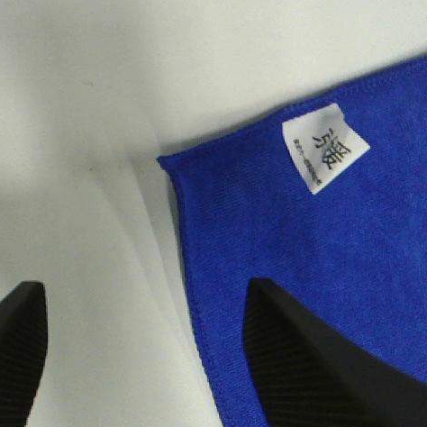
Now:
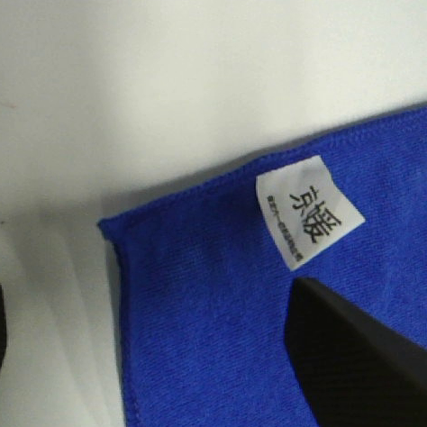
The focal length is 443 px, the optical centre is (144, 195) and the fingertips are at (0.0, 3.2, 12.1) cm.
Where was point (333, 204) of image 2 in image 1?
[344, 137]
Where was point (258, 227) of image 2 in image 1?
[288, 166]
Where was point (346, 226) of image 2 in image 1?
[355, 153]
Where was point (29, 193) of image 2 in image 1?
[108, 146]
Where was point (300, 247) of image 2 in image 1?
[319, 174]
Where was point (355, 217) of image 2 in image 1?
[361, 145]
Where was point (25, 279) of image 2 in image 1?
[110, 211]
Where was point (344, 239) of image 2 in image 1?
[356, 165]
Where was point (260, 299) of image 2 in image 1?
[296, 227]
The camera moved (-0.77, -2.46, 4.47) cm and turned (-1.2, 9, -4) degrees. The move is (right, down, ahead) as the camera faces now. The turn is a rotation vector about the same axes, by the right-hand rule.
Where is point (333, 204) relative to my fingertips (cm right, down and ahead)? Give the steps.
Match in image 1: (344, 137)
Lens distortion: small
Corrected for the turn = (344, 137) rotated by (1.2, -9, 4) degrees = (269, 142)
Shift in x = 269 - 333 = -64 px
Pixels from centre = 269 - 144 = 125 px
Depth = (focal length * move right - pixels from centre * move ahead) / shift = (443 * (-0.77) - 125 * 4.47) / (-64) = (-341.11 - 558.75) / (-64) = -899.86 / (-64) = 14.1 cm
Right of the camera = (x - centre x) * depth / focal length = (333 - 144) * 14.1 / 443 = 6.0 cm
Down from the camera = (y - centre y) * depth / focal length = (204 - 195) * 14.1 / 443 = 0.3 cm
Offset = (right, down, depth) - fingertips = (6.0, 0.3, 14.1) - (0.0, 3.2, 12.1) = (6.0, -2.9, 2.0) cm
Between the fingers? no
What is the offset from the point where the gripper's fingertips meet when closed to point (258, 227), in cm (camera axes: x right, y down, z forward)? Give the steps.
Match in image 1: (288, 166)
Lens distortion: small
Corrected for the turn = (288, 166) rotated by (1.2, -9, 4) degrees = (216, 165)
Shift in y = 165 - 227 = -62 px
Pixels from centre = 165 - 195 = -30 px
Depth = (focal length * move down - pixels from centre * move ahead) / shift = (443 * (-2.46) - (-30) * 4.47) / (-62) = (-1089.78 - (-134.1)) / (-62) = -955.68 / (-62) = 15.4 cm
Right of the camera = (x - centre x) * depth / focal length = (258 - 144) * 15.4 / 443 = 4.0 cm
Down from the camera = (y - centre y) * depth / focal length = (227 - 195) * 15.4 / 443 = 1.1 cm
Offset = (right, down, depth) - fingertips = (4.0, 1.1, 15.4) - (0.0, 3.2, 12.1) = (4.0, -2.1, 3.3) cm
Between the fingers? no
